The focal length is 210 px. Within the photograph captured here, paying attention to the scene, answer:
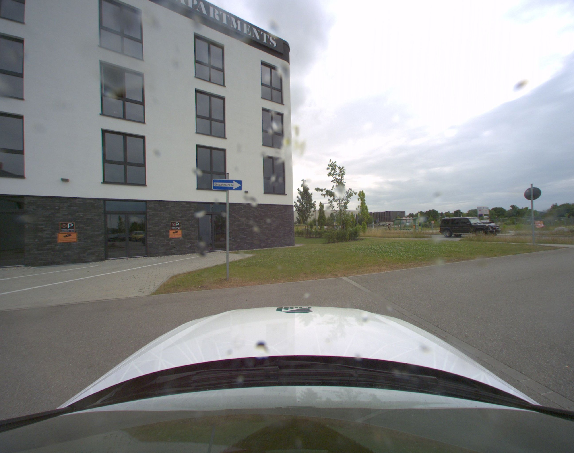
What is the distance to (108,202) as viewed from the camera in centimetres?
1025

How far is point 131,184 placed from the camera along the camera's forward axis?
1072cm

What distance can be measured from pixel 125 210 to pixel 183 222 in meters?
2.63

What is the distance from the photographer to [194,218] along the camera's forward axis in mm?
12021

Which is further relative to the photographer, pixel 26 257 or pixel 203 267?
pixel 26 257

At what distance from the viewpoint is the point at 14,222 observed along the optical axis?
351 inches

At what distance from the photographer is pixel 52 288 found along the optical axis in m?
5.52

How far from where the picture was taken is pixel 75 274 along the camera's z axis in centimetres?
724

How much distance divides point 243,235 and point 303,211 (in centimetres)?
1261

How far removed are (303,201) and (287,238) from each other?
1087 centimetres

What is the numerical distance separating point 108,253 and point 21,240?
9.74 ft

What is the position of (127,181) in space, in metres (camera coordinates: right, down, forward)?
(-8.17, -2.14, 10.70)

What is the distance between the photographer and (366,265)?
735 cm

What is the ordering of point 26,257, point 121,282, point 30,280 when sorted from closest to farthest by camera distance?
point 121,282 → point 30,280 → point 26,257

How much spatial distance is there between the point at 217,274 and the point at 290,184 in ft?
33.1

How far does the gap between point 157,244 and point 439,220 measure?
2523 cm

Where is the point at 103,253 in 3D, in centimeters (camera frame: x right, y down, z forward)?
(-874, 131, 1001)

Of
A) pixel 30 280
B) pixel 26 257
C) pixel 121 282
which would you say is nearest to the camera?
pixel 121 282

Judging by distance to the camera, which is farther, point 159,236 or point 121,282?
point 159,236

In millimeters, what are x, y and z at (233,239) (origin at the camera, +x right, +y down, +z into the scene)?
(-3534, 886, 13129)

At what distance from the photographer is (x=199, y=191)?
12.2m

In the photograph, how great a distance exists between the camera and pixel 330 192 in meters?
17.9

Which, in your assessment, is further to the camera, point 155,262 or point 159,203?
point 159,203
